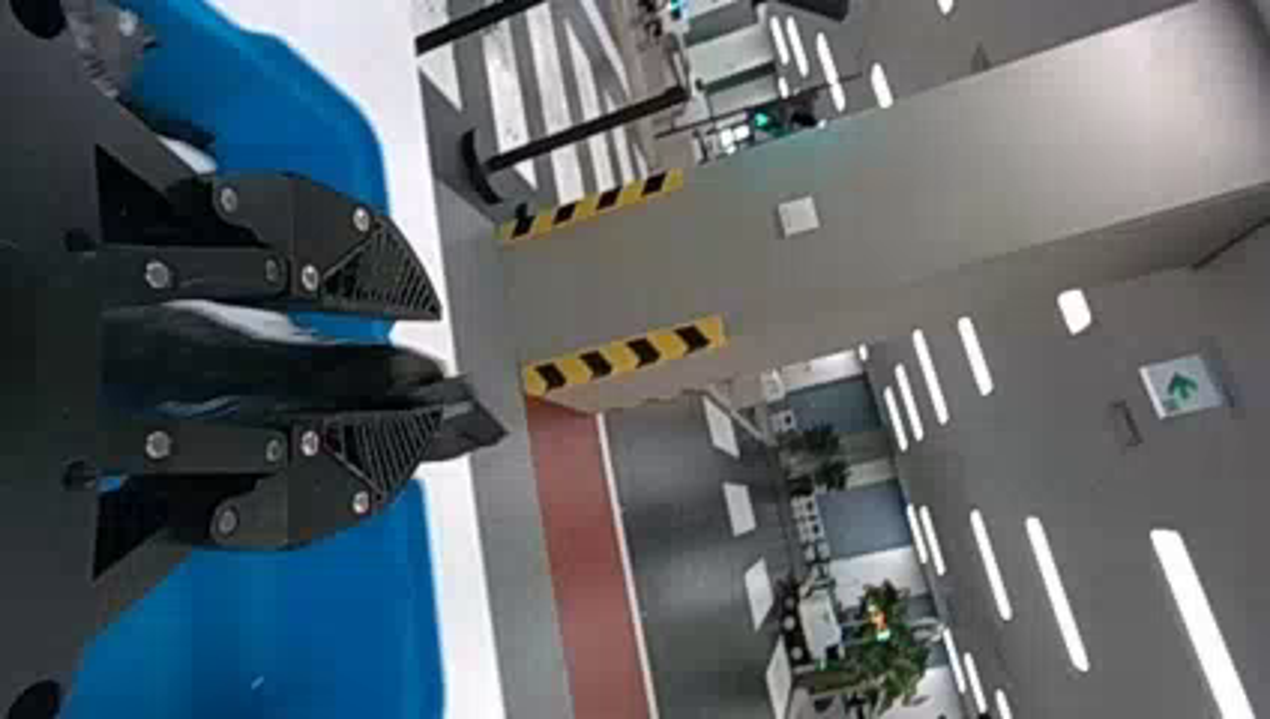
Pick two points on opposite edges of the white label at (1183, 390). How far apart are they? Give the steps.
True size ≈ 21.0 cm
Edge pixels: (1176, 361), (1188, 411)
Size in pixels = √((1188 - 1176)² + (411 - 361)²) = 51 px
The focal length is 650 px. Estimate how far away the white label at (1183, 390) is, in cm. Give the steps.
Distance from the camera = focal length · true size / size in pixels = 650 · 21.0 / 51 = 267.6 cm
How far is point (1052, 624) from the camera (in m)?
5.893
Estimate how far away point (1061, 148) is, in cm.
214.7
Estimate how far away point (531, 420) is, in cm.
267.6
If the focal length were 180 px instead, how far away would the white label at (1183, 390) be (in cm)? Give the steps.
Distance from the camera = focal length · true size / size in pixels = 180 · 21.0 / 51 = 74.1 cm
